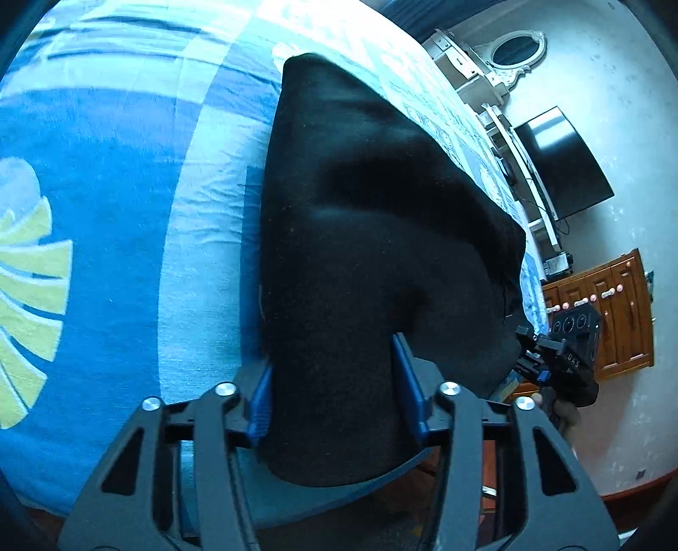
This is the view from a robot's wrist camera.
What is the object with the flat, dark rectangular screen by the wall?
It is a television.
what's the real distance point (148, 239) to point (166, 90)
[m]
0.111m
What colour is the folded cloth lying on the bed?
Black
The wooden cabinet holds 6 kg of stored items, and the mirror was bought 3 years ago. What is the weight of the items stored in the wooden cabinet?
6 kg
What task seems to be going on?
Grippers seem to be folding or handling a piece of cloth on a bed.
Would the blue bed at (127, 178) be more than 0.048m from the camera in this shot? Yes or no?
yes
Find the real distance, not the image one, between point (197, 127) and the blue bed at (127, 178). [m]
0.055m
